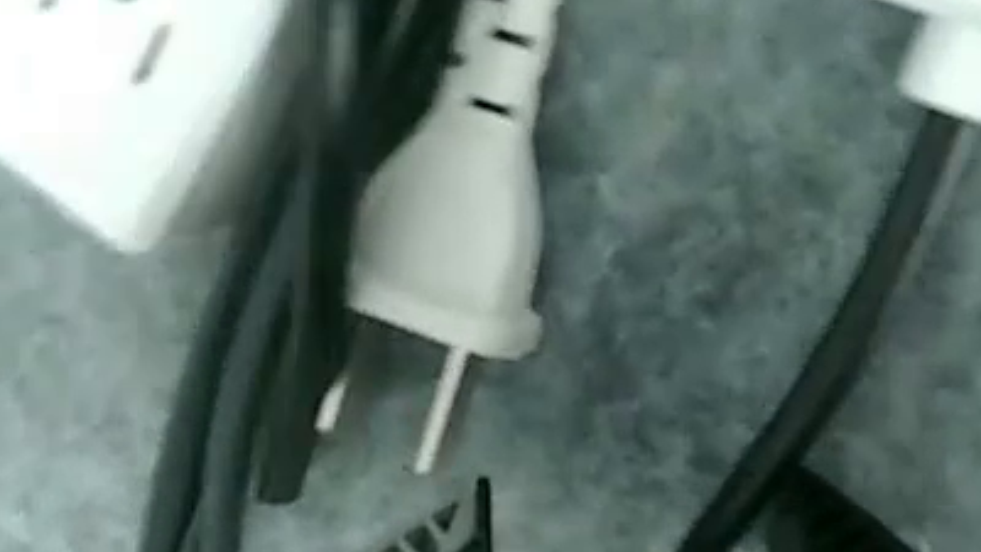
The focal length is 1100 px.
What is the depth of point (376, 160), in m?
0.117
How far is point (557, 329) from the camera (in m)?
0.129
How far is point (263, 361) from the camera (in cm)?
12.6
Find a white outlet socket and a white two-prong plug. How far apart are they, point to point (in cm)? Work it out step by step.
White outlet socket: pixel (106, 13), depth ≈ 11.1 cm
White two-prong plug: pixel (450, 219), depth ≈ 11.8 cm
Gap in the image plane ≈ 3.9 cm
Depth gap = 11.8 - 11.1 = 0.7 cm
Distance = √(gap in the image plane² + depth gap²) = √(3.9² + 0.7²) = 4.0 cm
